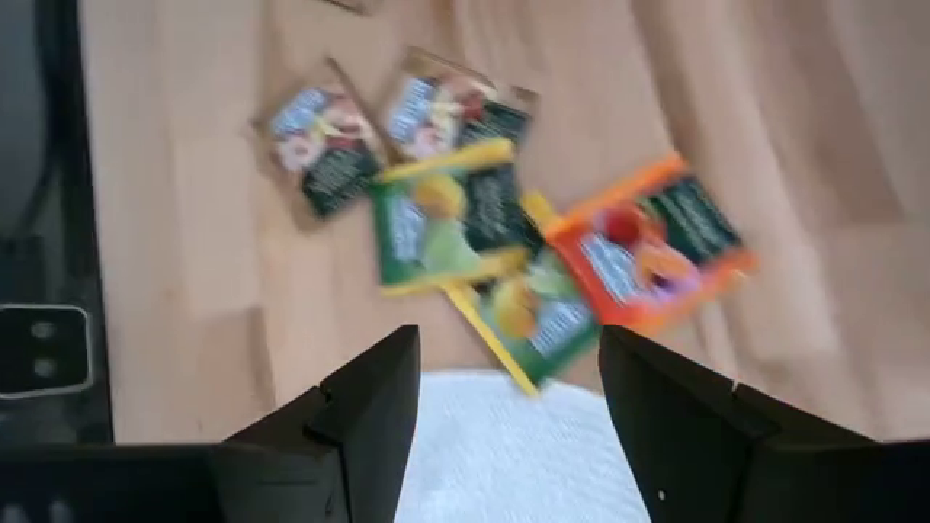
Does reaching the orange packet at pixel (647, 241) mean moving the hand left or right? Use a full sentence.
Relative to the gripper, the orange packet at pixel (647, 241) is on the right.
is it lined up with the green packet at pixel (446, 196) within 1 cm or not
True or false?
False.
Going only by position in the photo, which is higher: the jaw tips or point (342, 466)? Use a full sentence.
In the photo, the jaw tips appear higher than point (342, 466).
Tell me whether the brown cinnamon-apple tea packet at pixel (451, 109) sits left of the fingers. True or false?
True.
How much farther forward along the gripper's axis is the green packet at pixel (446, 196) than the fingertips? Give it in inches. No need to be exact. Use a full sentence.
In the pointing direction, the distance still to close between the jaws and the green packet at pixel (446, 196) is 5 in.
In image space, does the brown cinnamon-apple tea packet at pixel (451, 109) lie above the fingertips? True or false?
True.
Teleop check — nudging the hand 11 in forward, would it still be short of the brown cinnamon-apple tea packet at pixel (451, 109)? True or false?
False.
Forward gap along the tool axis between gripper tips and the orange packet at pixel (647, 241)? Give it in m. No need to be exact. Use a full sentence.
The approach-axis offset between the TCP and the orange packet at pixel (647, 241) is 0.11 m.
